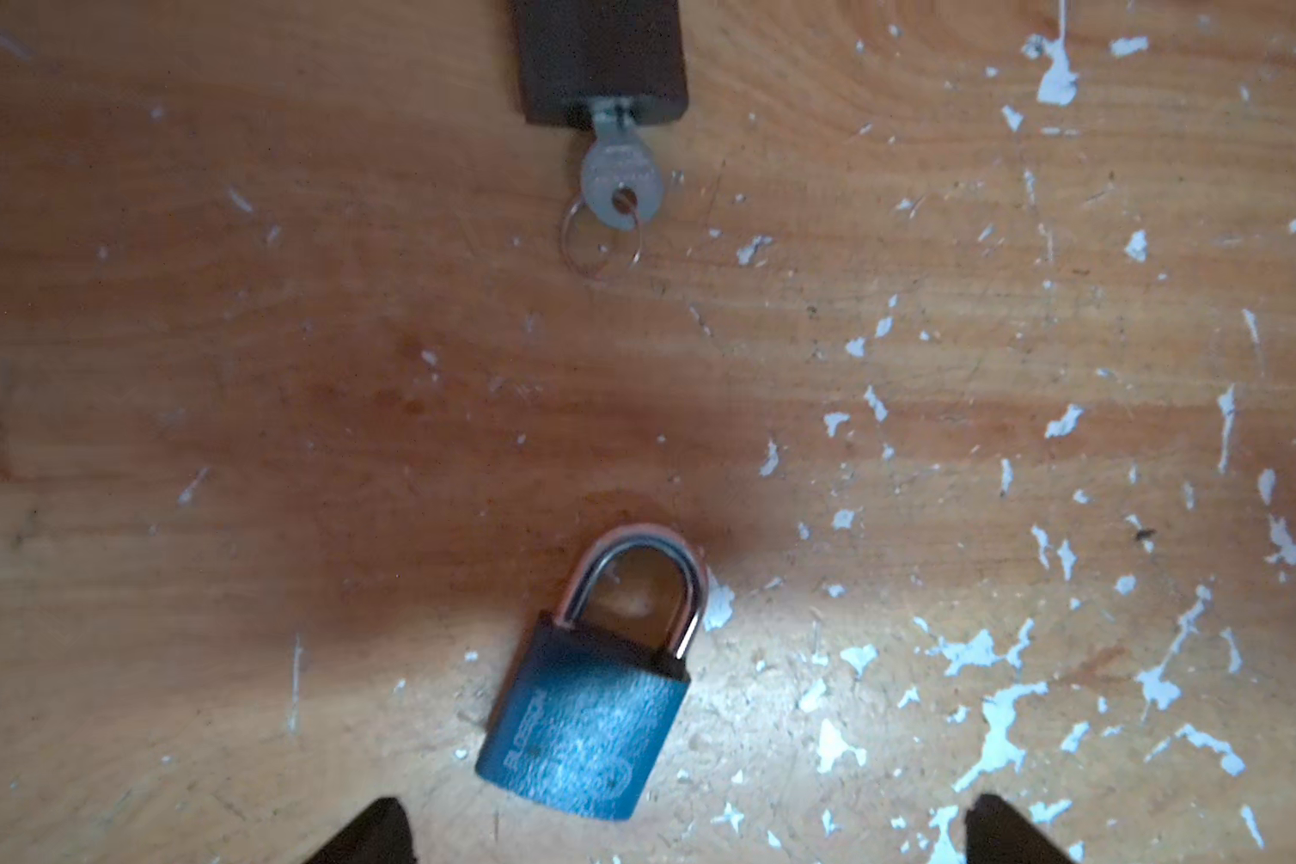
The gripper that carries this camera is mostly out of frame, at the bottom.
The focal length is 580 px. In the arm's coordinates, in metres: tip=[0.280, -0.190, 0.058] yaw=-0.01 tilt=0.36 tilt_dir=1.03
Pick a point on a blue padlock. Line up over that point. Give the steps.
Blue padlock: pixel (587, 714)
Spot straight below the gripper: (648, 716)
Error right in the image ≈ -0.013 m
Error up in the image ≈ 0.002 m
Image right, in the arm's axes = (cos(yaw), sin(yaw)) = (cos(-0.01), sin(-0.01)) = (1.000, -0.010)
Image up, in the arm's axes = (-sin(yaw), cos(yaw)) = (0.010, 1.000)
Move = error right × image right + error up × image up = -0.013 × (1.000, -0.010) + 0.002 × (0.010, 1.000) = (-0.013, 0.002) m
New position = tip + move = (0.280, -0.190) + (-0.013, 0.002) = (0.267, -0.188) m
Distance to move = √((-0.013)² + 0.002²) = 0.013 m
Lined up before moving (within 0.02 m)? 0.013 < 0.02, so yes
